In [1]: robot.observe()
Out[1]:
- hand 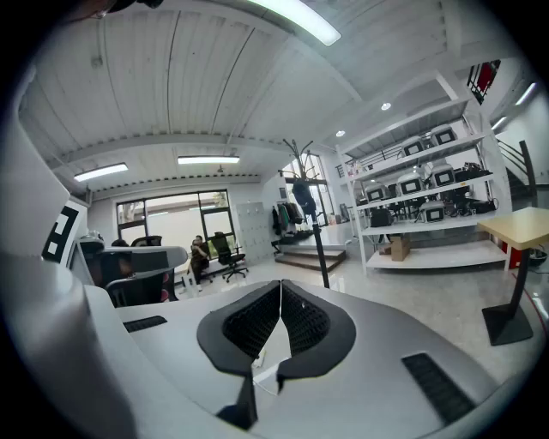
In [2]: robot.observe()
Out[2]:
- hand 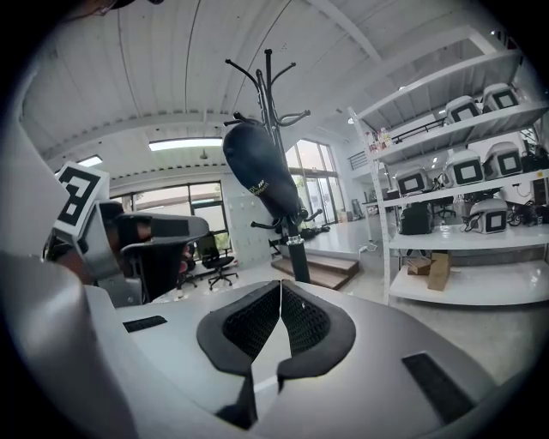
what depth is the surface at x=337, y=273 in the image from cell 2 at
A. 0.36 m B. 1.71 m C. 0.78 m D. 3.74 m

B

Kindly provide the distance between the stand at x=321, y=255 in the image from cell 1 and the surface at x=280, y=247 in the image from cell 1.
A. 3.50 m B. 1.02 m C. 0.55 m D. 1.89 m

A

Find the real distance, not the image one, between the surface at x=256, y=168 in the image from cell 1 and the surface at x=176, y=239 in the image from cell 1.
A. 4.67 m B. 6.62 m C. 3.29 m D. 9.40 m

C

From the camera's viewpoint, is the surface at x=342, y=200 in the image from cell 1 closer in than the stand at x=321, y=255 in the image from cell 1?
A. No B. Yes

A

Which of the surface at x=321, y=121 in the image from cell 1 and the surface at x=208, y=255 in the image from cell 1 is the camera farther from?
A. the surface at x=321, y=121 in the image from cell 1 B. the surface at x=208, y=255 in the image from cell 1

B

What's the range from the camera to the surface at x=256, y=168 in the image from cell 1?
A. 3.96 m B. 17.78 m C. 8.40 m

A

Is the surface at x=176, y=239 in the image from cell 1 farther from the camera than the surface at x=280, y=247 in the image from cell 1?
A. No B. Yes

A

